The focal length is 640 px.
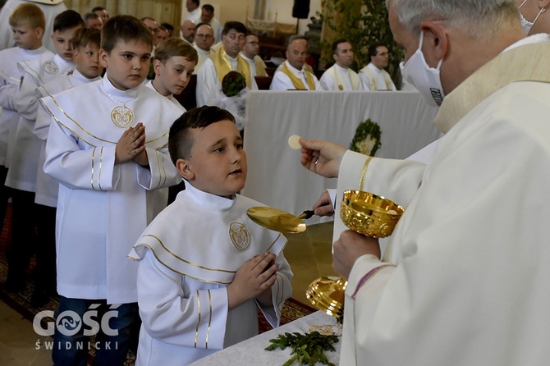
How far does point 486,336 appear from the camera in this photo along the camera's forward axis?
1167 mm

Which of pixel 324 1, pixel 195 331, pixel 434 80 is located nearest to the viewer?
pixel 434 80

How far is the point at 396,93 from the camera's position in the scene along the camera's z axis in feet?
21.5

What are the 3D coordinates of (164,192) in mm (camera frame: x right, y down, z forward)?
(-556, 48, 3240)

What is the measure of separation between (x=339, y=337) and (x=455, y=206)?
734 millimetres

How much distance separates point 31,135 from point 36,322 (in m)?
1.24

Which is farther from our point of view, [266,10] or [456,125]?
[266,10]

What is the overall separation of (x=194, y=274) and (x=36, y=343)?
1764 millimetres

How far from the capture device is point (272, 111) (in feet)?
17.0

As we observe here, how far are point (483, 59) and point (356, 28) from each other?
9.58m

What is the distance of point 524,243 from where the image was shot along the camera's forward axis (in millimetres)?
1152

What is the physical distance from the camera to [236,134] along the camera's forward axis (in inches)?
90.2

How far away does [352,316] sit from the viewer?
1.36 meters

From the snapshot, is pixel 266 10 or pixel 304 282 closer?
pixel 304 282

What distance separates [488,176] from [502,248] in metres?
0.13

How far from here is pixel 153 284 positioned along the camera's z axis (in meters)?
2.04

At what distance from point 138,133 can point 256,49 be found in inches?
227

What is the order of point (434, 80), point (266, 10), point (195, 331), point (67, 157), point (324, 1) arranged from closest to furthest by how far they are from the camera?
point (434, 80), point (195, 331), point (67, 157), point (324, 1), point (266, 10)

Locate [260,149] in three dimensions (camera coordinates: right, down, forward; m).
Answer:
(-0.12, -0.27, 5.21)

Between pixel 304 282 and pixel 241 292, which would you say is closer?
pixel 241 292

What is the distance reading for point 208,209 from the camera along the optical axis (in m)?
2.21

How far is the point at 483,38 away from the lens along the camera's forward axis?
4.74 ft

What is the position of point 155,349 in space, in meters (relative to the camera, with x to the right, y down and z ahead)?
(-0.40, 0.55, 2.13)
